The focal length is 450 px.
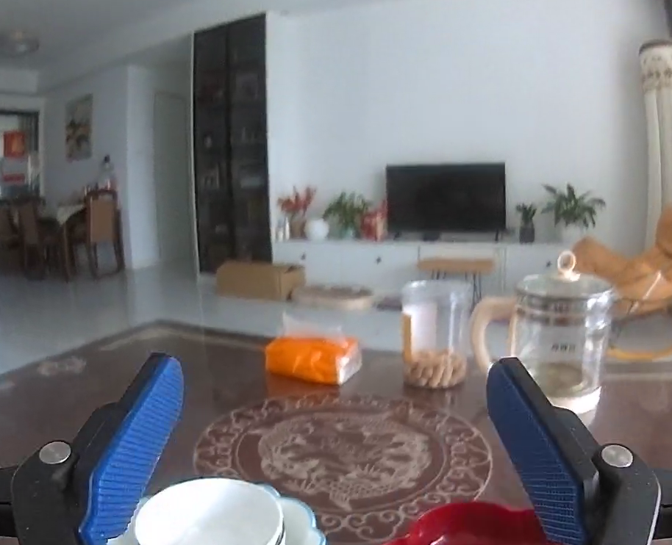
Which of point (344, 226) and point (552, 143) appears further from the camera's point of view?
point (344, 226)

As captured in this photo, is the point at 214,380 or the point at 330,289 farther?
the point at 330,289

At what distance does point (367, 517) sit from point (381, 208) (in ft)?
9.914

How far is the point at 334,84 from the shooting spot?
3.370 metres

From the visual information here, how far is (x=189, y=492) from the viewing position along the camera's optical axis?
0.327 metres

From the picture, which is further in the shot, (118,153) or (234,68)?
(118,153)

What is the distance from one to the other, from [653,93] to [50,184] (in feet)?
21.137

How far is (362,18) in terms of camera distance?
3.188 m

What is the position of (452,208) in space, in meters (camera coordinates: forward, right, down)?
(3.129, 0.828, -0.444)

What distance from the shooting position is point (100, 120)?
453.9 centimetres

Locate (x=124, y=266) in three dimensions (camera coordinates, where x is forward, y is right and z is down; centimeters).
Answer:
(463.8, -233.0, -3.2)

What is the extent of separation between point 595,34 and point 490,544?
3.371 meters

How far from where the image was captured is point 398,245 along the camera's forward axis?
10.502 feet

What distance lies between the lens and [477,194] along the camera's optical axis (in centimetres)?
303.6

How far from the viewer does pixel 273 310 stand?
10.248 ft

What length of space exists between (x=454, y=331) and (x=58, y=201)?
5706 millimetres

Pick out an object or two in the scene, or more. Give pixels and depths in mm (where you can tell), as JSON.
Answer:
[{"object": "glass teapot", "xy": [559, 339]}, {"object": "orange tissue pack", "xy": [313, 359], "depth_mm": 741}, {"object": "clear snack jar", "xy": [434, 339]}, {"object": "dark wooden table", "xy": [666, 449], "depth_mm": 415}]

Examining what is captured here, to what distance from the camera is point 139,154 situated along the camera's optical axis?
14.961 feet
